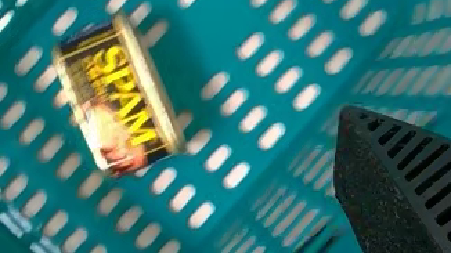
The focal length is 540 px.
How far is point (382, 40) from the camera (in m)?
0.382
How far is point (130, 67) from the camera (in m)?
0.327
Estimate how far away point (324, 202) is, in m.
0.277
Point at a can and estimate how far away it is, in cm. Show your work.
Pixel: (121, 93)
Endpoints: (86, 33), (148, 162)
Size in pixels = √((148 − 86)² + (162 − 33)²) = 143 px
Physical size ≈ 8.8 cm
Depth = focal length × physical size ÷ size in pixels = 540 × 8.8 ÷ 143 = 33.2 cm
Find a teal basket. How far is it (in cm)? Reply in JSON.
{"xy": [292, 209], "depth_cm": 30.3}
